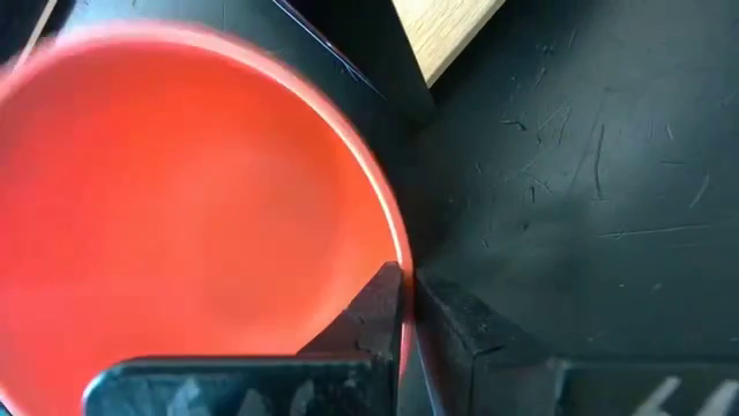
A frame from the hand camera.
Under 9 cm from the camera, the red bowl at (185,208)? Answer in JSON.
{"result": false}
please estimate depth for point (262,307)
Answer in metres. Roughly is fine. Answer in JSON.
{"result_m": 0.14}
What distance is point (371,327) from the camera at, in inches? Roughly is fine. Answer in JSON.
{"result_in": 3}
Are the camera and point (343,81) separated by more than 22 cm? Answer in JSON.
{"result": false}
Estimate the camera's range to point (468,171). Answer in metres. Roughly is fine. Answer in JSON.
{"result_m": 0.15}
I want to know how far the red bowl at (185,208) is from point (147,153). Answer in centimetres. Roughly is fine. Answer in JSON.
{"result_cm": 2}
